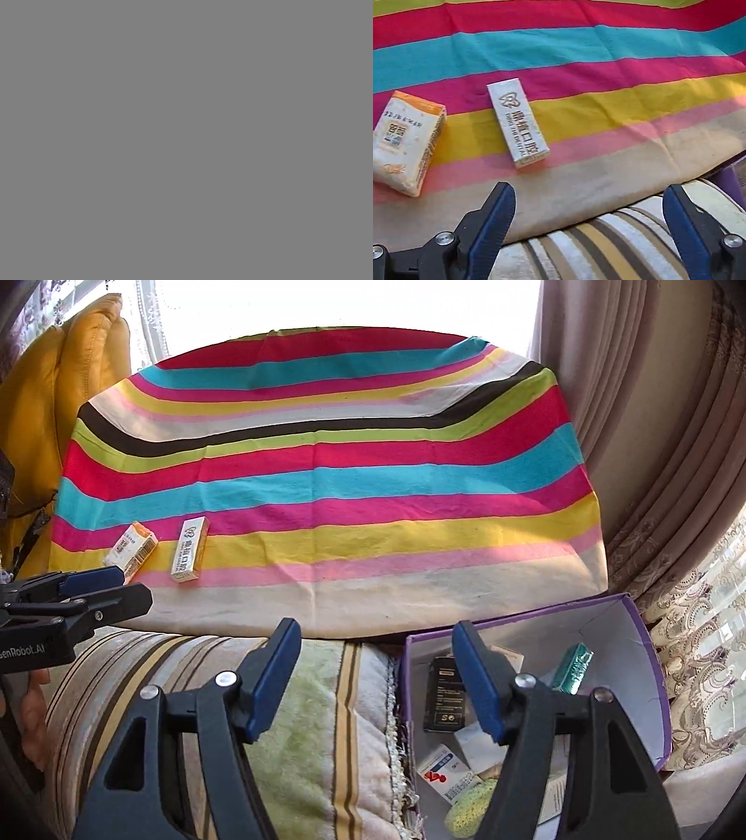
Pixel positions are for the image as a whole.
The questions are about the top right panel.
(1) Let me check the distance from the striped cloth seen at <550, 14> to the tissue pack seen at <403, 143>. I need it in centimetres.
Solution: 24.7 cm.
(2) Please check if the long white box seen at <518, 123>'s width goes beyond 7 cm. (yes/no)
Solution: No.
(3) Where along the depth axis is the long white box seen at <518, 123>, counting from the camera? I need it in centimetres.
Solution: 21.0 cm.
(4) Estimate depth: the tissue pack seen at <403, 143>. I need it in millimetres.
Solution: 157 mm.
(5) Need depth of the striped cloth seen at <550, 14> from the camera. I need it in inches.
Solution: 13.0 in.
